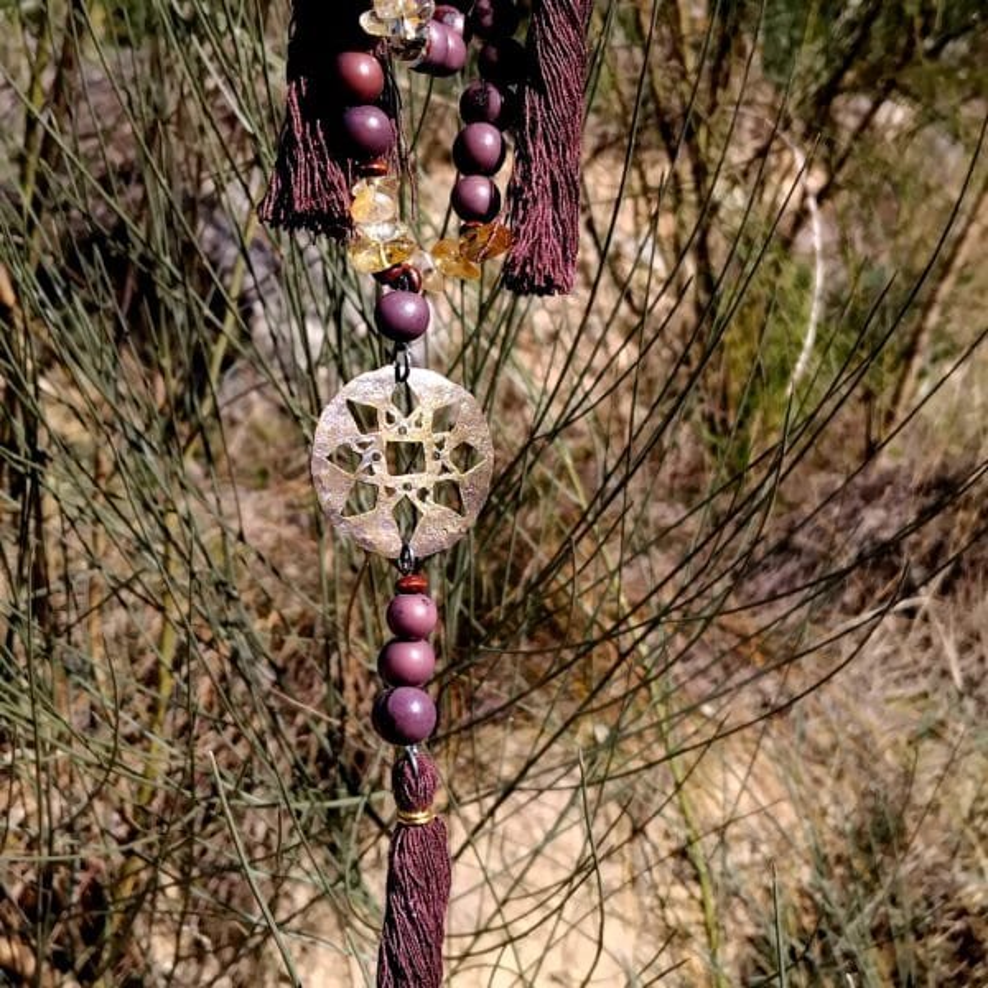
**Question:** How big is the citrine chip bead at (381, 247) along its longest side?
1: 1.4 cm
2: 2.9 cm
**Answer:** 1

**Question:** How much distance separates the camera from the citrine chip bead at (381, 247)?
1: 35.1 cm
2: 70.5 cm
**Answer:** 1

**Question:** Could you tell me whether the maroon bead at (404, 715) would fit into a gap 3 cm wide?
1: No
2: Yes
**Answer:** 2

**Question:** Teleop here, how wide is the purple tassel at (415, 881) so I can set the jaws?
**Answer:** 1.3 cm

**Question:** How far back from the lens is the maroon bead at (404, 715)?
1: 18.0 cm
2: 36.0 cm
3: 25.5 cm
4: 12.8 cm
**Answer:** 2

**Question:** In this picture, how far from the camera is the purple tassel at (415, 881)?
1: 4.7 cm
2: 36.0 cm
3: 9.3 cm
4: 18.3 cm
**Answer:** 2

